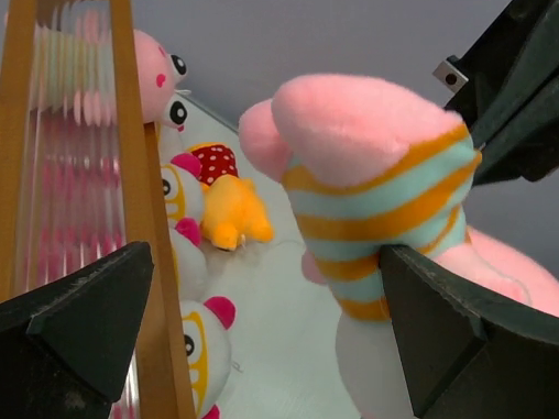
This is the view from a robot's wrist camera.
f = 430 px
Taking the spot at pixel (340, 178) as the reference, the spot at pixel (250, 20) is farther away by 58.1cm.
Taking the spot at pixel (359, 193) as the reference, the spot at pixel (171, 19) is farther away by 64.8cm.
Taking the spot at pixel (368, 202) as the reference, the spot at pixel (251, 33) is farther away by 59.4cm.
